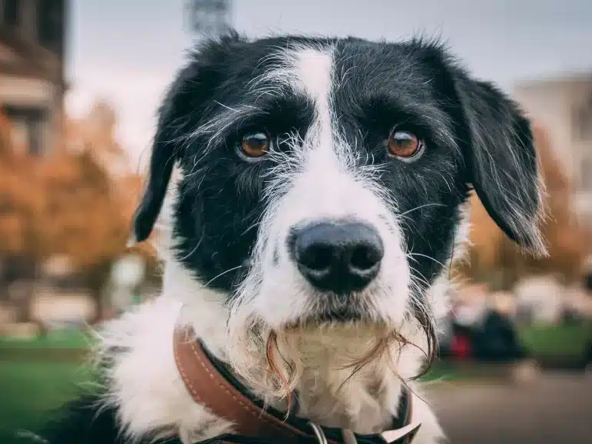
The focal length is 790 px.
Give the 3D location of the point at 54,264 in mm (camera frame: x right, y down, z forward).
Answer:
(-11704, 2073, 37638)

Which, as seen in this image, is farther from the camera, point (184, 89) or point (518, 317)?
point (518, 317)

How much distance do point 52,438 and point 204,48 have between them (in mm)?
1529

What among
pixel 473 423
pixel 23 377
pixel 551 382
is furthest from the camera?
pixel 551 382

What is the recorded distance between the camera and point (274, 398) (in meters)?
2.45

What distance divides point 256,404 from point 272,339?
236mm

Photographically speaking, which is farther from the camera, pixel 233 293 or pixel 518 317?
pixel 518 317

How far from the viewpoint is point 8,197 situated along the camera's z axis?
28632 millimetres

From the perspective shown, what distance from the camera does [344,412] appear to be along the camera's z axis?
2.51 m

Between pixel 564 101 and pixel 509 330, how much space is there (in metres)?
50.3

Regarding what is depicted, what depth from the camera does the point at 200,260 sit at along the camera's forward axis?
2.58 meters

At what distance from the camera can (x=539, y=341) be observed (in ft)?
86.4

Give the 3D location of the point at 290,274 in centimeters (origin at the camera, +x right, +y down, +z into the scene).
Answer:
(-2, 14, 215)

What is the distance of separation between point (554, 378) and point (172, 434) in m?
16.5

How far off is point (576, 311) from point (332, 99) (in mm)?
48694

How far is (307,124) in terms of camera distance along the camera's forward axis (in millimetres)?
2546

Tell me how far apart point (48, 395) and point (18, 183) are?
63.7 feet

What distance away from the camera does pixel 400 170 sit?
251 cm

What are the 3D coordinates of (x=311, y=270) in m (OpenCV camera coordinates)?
(0.04, 0.13, 2.09)

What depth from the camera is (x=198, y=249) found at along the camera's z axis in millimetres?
2581

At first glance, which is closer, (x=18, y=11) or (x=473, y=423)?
(x=473, y=423)

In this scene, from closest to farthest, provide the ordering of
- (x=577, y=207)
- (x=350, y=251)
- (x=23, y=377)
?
(x=350, y=251)
(x=23, y=377)
(x=577, y=207)

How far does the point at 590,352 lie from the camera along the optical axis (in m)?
19.6
